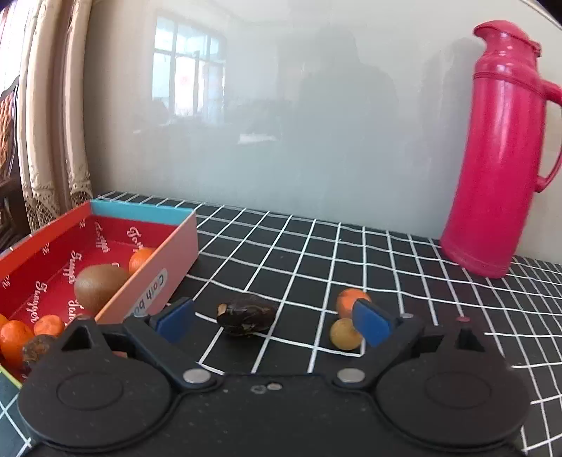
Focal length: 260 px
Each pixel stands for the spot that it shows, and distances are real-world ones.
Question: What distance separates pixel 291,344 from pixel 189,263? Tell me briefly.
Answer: ~0.143 m

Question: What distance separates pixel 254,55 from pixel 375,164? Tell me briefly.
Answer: ~0.272 m

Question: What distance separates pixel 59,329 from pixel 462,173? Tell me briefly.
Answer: ~0.502 m

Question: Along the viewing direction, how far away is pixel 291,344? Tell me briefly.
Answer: Around 0.197 m.

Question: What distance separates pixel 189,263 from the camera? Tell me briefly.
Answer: Roughly 0.274 m from the viewpoint.

